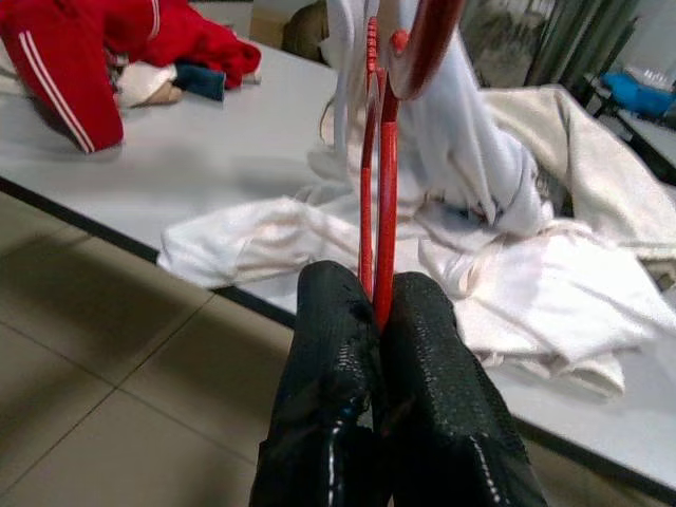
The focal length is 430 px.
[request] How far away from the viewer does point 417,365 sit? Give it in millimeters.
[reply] 64 millimeters
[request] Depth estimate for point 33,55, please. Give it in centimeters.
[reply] 38 centimeters
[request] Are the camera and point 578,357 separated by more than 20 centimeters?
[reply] yes
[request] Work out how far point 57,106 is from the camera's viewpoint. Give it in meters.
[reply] 0.39 meters
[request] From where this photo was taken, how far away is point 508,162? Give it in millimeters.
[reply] 300 millimeters
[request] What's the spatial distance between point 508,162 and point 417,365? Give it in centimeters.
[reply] 27 centimeters
